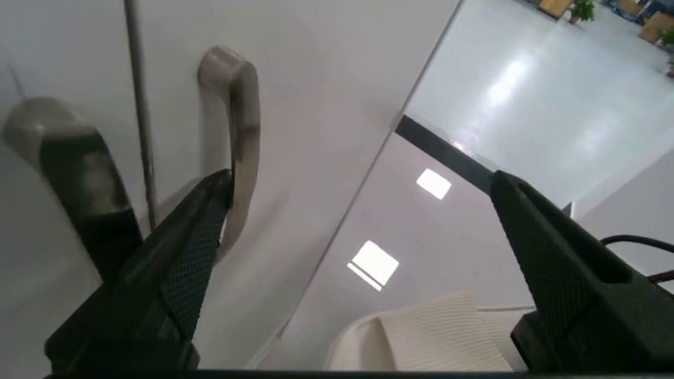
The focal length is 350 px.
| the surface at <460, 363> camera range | 0.219m |
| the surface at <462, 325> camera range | 0.237m |
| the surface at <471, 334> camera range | 0.232m |
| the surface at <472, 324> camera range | 0.237m |
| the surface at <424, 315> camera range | 0.243m |
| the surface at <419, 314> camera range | 0.243m |
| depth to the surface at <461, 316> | 0.241m |
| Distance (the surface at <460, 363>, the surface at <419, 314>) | 0.040m |
